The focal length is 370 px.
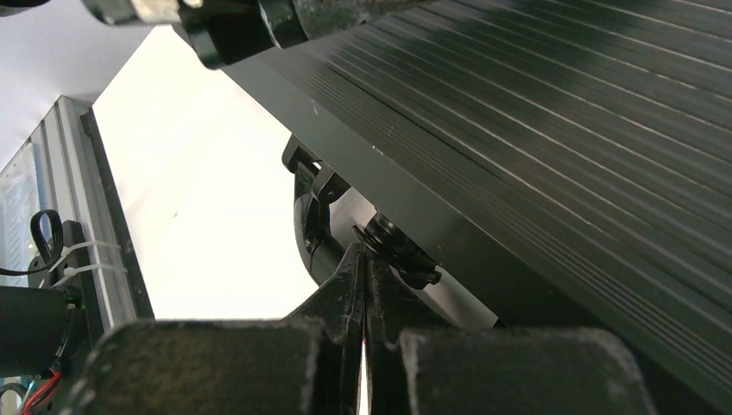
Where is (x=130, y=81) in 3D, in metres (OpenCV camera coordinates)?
(-0.245, -0.129, 0.379)

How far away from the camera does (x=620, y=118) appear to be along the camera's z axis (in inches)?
2.58

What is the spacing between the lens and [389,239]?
122 millimetres

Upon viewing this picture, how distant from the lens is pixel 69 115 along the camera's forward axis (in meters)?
0.436

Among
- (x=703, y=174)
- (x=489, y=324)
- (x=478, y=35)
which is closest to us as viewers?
(x=703, y=174)

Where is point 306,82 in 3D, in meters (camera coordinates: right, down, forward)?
(-0.018, -0.035, 0.104)

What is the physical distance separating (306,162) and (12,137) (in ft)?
1.680

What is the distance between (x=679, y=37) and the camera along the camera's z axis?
0.214ft

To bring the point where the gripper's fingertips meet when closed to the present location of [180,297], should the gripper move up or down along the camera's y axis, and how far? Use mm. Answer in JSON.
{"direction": "down", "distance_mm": 45}

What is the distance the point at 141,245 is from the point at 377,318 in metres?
0.281

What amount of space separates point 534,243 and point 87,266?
1.191 feet

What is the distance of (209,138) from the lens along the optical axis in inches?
11.31

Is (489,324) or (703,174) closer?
(703,174)

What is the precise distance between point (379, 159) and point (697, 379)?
6.6 cm

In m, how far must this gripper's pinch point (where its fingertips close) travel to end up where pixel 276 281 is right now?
0.090

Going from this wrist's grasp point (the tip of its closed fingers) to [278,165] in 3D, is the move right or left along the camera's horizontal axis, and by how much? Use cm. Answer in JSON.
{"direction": "left", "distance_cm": 5.8}

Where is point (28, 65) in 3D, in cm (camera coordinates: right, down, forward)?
(-38.7, -16.2, 42.0)

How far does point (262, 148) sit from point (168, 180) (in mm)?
99

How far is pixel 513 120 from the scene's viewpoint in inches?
2.91

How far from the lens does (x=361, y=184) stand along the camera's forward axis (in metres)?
0.097

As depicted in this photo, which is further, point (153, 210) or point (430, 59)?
point (153, 210)

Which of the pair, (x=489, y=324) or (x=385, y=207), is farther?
(x=489, y=324)

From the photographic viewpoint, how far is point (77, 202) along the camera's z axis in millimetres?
359

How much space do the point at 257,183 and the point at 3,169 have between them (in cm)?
45.5

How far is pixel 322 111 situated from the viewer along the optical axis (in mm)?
99

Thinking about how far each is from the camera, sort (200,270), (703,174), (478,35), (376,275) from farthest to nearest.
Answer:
(200,270) > (376,275) > (478,35) > (703,174)

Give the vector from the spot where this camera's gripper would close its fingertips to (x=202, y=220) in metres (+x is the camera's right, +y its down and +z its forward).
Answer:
(-0.117, -0.007, 0.115)
